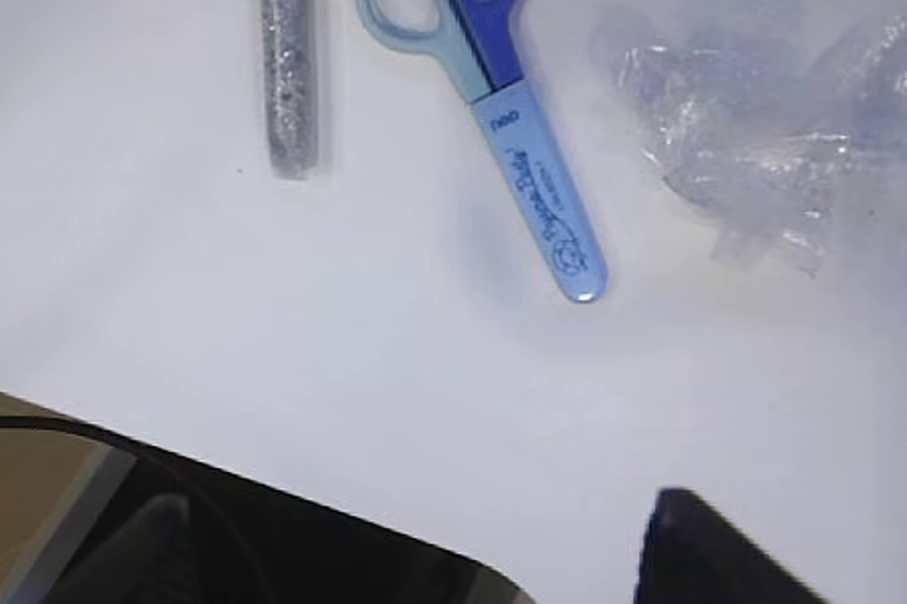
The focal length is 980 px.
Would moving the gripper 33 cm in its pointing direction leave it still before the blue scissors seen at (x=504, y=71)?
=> No.
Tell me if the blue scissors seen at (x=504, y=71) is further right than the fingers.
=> Yes.
